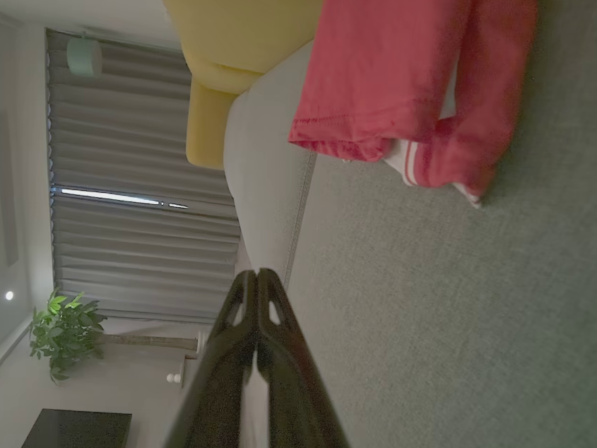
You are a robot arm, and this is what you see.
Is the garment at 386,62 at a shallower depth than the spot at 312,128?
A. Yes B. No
A
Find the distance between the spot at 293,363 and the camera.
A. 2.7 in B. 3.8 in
A
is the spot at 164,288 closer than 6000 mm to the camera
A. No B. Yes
B
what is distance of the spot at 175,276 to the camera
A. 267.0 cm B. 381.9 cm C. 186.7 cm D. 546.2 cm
B
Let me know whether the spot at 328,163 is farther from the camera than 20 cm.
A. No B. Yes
B
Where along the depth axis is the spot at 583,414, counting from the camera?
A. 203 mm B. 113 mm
B
